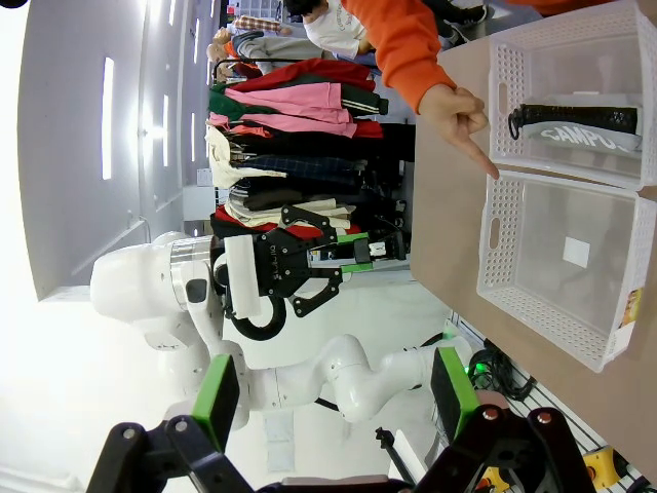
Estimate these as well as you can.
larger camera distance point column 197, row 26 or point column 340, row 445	point column 197, row 26
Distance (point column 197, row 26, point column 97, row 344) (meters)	5.48
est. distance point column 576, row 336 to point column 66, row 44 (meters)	2.81
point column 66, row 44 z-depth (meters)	1.70
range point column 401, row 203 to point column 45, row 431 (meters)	3.43
